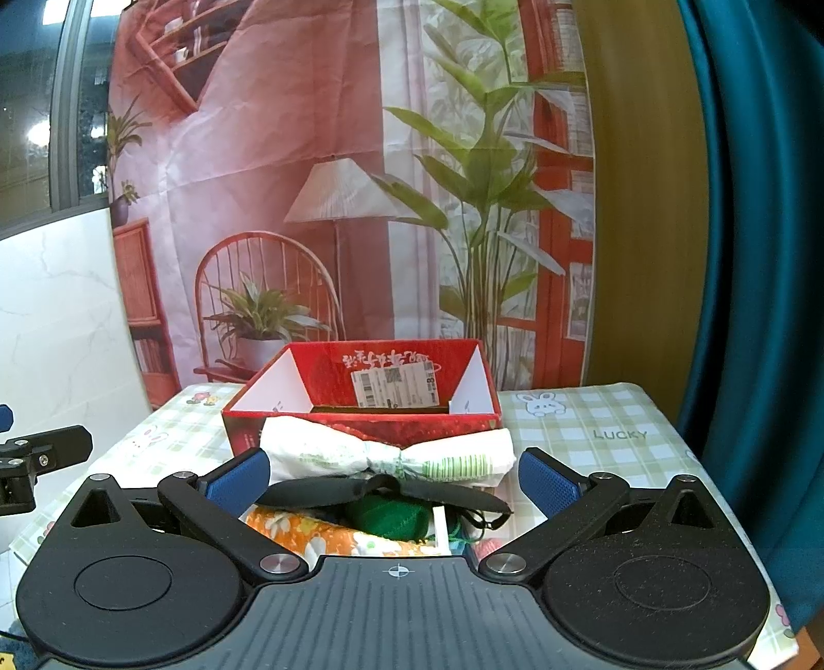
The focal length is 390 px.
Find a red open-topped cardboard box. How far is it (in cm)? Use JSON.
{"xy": [310, 375], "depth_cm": 63.0}
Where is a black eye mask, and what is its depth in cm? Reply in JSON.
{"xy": [313, 491], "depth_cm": 30.1}
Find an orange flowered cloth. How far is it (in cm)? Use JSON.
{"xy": [307, 536], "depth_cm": 27.8}
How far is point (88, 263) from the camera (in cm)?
94.7
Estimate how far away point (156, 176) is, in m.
0.794
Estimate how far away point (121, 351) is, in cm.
108.5
